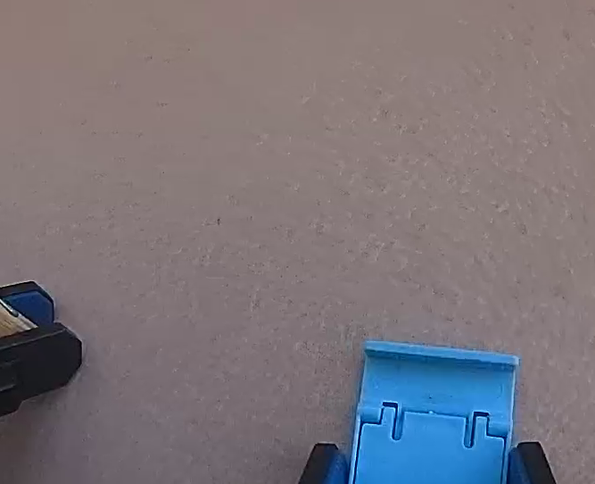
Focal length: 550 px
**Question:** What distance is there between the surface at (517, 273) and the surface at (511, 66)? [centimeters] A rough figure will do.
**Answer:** Approximately 7 centimeters.

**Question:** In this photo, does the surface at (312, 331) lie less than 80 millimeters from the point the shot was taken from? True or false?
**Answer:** false

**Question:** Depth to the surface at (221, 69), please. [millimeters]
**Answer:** Maybe 181 millimeters.

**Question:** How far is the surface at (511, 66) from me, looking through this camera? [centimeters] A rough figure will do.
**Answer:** It's about 16 centimeters away.

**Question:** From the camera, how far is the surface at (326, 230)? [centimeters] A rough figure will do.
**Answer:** It's 15 centimeters away.

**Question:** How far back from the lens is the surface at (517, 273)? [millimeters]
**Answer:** Estimated at 130 millimeters.

